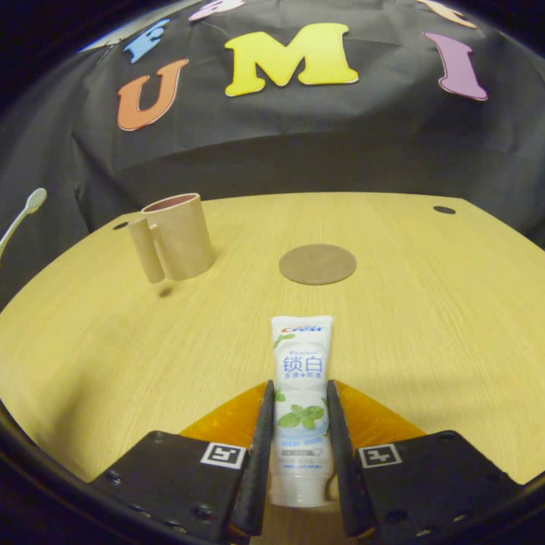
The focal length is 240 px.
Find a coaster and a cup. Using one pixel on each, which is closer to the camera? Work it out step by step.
Coaster: pixel (316, 263), depth ≈ 29.1 cm
Cup: pixel (174, 236), depth ≈ 24.9 cm
Depths: 24.9 < 29.1
Closer: cup
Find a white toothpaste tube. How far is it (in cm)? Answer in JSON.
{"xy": [300, 355], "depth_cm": 14.3}
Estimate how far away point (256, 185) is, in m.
0.598
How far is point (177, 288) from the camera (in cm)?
26.3
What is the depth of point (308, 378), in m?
0.128
